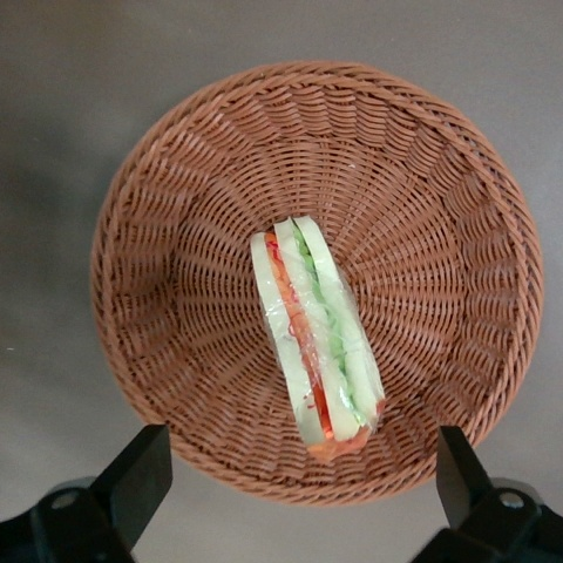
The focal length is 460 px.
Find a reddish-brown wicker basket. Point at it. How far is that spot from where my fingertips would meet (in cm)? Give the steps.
Where the fingertips would meet: at (307, 433), depth ~ 16.3 cm
Reddish-brown wicker basket: at (432, 176), depth ~ 30.6 cm
Ahead = object depth - fingertip depth = 30.6 - 16.3 = 14.3 cm
Right of the fingertips ~ 7.4 cm
Down from the fingertips ~ -12.7 cm
Total distance = sqrt(ahead**2 + right**2 + down**2) = sqrt(14.3**2 + 7.4**2 + (-12.7)**2) = 20.5 cm
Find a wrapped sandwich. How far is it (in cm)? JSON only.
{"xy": [314, 334], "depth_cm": 25.8}
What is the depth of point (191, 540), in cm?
39.8
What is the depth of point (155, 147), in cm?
27.9
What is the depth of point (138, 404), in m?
0.317
